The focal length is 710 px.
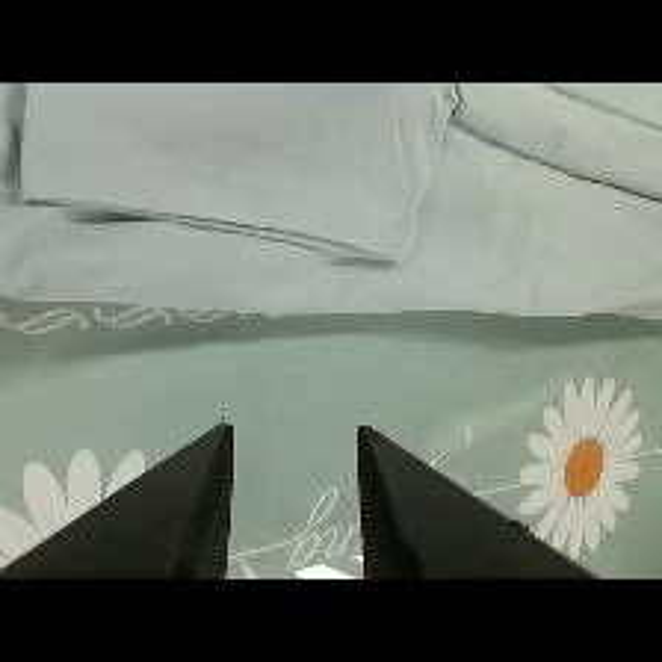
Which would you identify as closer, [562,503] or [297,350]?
[297,350]

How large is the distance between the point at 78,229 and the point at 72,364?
53 mm

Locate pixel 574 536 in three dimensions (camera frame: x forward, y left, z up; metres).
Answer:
(0.460, -0.172, -0.126)

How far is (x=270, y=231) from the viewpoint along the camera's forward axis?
319 mm

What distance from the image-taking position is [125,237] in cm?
28.6

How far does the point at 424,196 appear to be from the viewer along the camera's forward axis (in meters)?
0.362

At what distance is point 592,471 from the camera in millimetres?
462

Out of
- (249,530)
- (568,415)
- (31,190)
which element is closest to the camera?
(31,190)

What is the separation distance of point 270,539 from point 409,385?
106 mm

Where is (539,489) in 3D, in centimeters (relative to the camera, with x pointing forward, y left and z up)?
(43.6, -14.2, -9.0)

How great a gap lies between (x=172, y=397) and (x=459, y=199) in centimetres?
18.4

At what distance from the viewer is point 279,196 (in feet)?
1.048

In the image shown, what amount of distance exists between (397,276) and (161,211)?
12.7cm

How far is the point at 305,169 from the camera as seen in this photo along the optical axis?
32.5cm

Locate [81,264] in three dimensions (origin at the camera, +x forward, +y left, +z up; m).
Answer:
(0.278, 0.089, 0.031)

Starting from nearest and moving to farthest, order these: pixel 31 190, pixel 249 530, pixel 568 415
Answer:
pixel 31 190 → pixel 249 530 → pixel 568 415

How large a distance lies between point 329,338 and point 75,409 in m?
0.122

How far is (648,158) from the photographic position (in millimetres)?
450

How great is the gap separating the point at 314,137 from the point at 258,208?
0.144 feet

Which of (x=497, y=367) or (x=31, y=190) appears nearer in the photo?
(x=31, y=190)

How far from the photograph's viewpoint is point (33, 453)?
276mm

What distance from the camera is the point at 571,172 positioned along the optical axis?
41.8 centimetres

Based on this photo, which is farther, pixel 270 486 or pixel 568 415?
pixel 568 415
